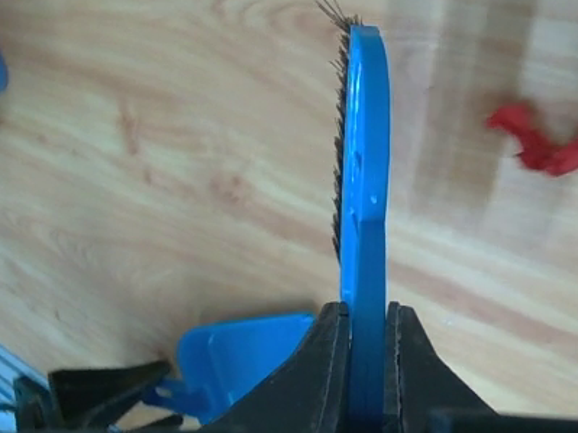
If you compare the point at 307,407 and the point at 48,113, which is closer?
the point at 307,407

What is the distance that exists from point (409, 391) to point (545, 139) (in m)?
0.191

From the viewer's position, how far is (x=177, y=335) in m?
0.456

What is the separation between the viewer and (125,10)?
0.381 metres

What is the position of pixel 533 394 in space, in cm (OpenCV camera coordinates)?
(11.9, 8.7, 28.6)

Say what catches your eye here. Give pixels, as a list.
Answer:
- brush [362, 151]

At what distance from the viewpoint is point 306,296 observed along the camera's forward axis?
36.2 cm

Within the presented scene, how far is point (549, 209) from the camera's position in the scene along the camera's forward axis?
255 millimetres

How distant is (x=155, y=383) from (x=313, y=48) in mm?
266

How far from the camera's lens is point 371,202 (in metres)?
0.129

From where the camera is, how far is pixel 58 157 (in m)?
0.476

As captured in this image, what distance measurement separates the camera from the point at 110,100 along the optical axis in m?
0.418

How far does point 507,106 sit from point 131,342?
355 millimetres

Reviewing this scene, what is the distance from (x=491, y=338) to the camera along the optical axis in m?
0.292

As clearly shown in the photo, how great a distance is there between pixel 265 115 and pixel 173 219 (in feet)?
0.374

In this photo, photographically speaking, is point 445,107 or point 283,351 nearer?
point 445,107

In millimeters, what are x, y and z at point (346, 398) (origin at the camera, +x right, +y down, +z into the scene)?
(9, 28, 94)

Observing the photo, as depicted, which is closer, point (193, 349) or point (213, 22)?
point (213, 22)
